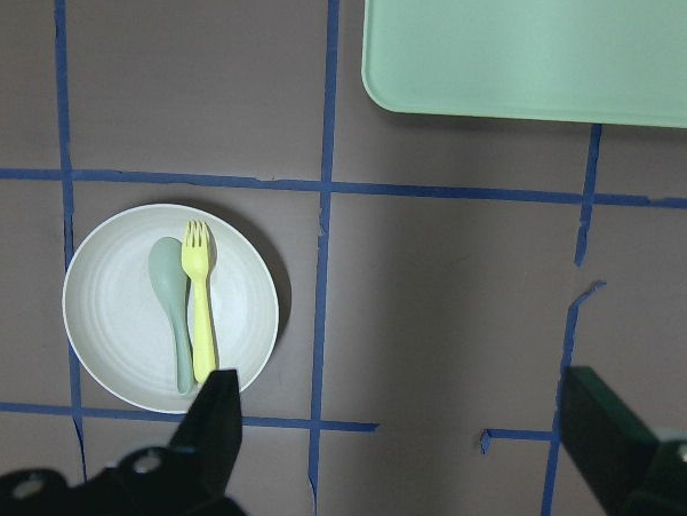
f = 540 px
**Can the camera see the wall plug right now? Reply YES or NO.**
NO.

**Locate the pale-yellow fork and estimate the distance from the camera (millimeters).**
<199, 300>, 495 millimeters

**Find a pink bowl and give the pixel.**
Not visible.

